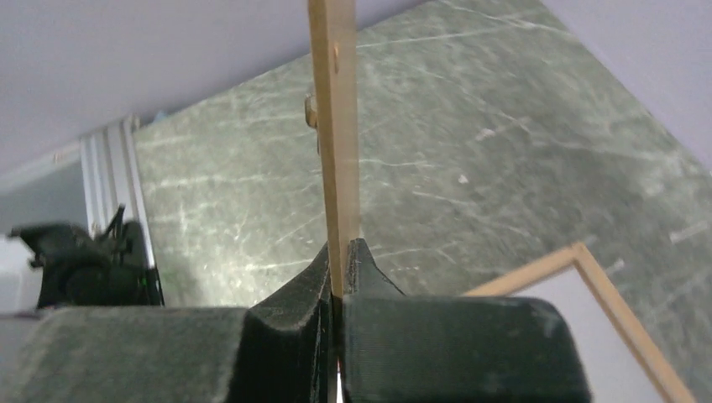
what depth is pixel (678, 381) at 36.2 centimeters.
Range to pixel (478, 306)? 3.3 centimeters from the camera.
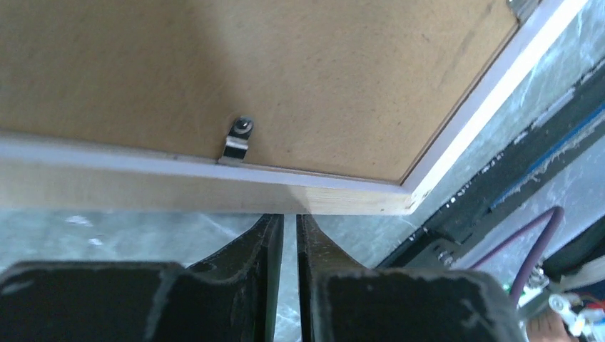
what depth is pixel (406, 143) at 15.2 centimeters.
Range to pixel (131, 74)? 8.7 centimeters from the camera.
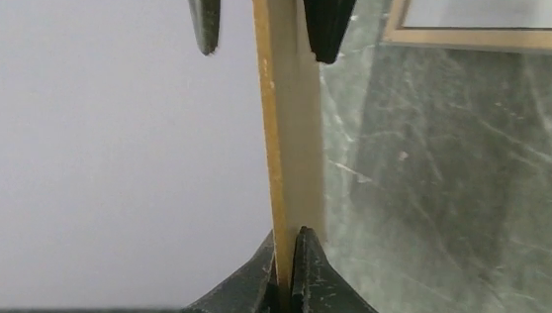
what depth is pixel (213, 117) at 70.0 centimeters.
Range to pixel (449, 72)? 48.0 centimeters from the camera.
